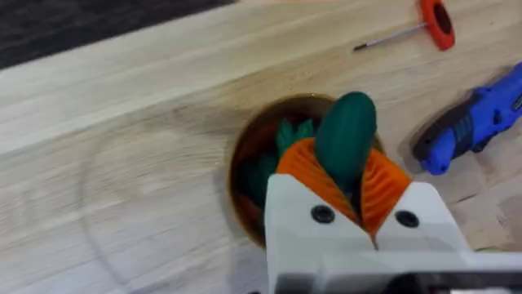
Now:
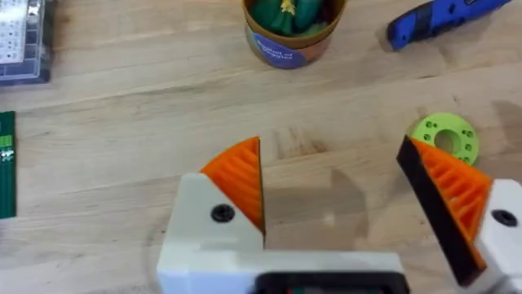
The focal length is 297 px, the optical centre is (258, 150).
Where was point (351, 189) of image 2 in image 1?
out of view
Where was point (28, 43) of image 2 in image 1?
out of view
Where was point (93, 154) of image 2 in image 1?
out of view
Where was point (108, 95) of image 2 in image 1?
out of view
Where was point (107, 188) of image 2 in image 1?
out of view
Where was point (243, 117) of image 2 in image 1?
out of view
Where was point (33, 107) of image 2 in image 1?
out of view
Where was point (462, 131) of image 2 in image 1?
out of view
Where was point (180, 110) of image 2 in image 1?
out of view
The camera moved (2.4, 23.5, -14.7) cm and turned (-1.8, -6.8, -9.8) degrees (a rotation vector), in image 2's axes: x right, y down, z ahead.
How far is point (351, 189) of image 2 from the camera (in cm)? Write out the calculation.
Same point in image 1: out of view, so can't triangulate
Depth by eye ≈ 44.4 cm
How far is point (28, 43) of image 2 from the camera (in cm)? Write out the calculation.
Same point in image 1: out of view, so can't triangulate
Depth by eye ≈ 45.0 cm
